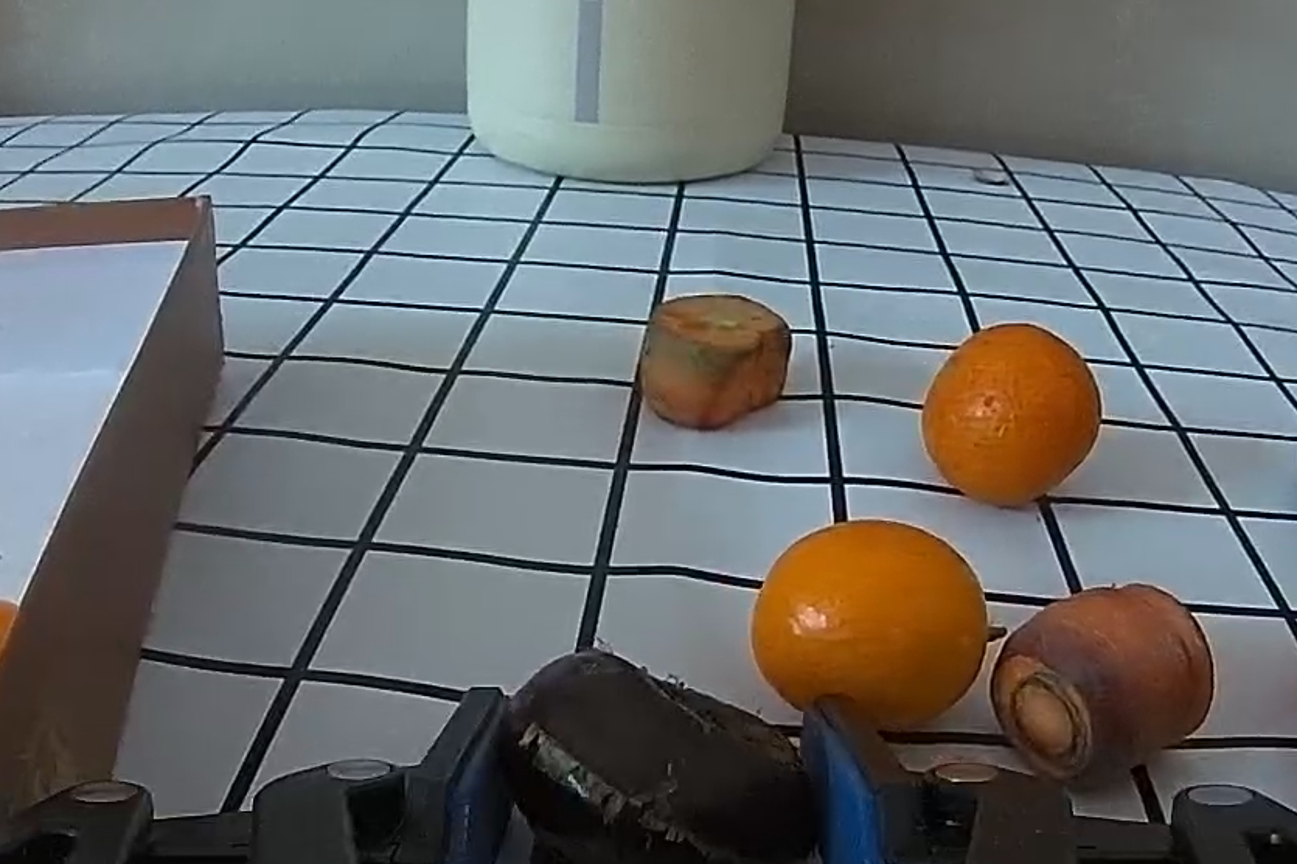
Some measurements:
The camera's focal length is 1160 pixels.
If the small orange at (1013, 411) must end up exactly halfway across the photo, which way does it travel, right or left?
left
In a horizontally flipped print of this photo, which half, right or left, should you tell a friend to check for the small orange at (1013, 411)?
left
